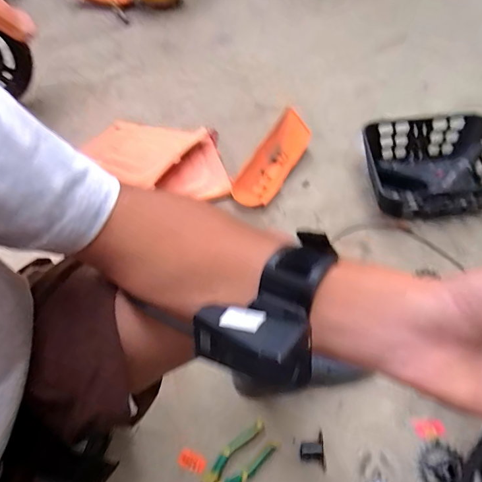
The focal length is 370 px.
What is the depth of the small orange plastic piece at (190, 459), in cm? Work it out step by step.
Edge pixels: (178, 455), (206, 466)
Actual size ~ 5.2 cm
Size in pixels = sqrt((206 - 178)**2 + (466 - 455)**2) = 30 px
Distance from the camera = focal length * actual size / size in pixels = 370 * 5.2 / 30 = 64.1 cm
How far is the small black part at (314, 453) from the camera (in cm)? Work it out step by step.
Edge pixels: (319, 430), (324, 471)
Actual size ~ 6.9 cm
Size in pixels = sqrt((324 - 319)**2 + (471 - 430)**2) = 41 px
Distance from the camera = focal length * actual size / size in pixels = 370 * 6.9 / 41 = 62.3 cm
